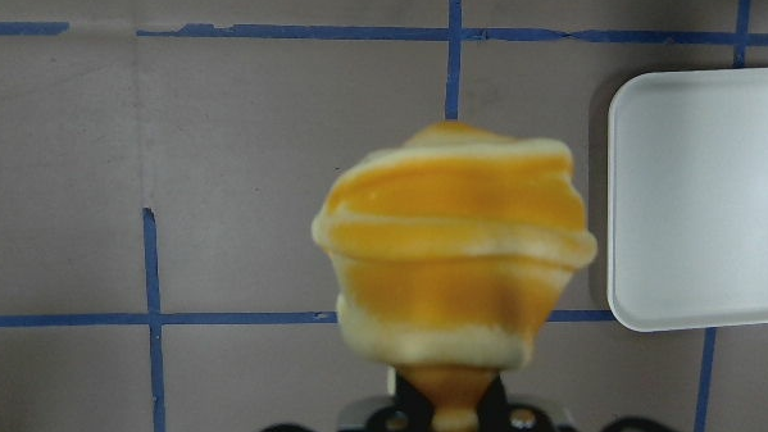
Tell me how far the end effector's fingertips are from the plate at (707, 144). In centimetres, please. Number only. -> 41.9
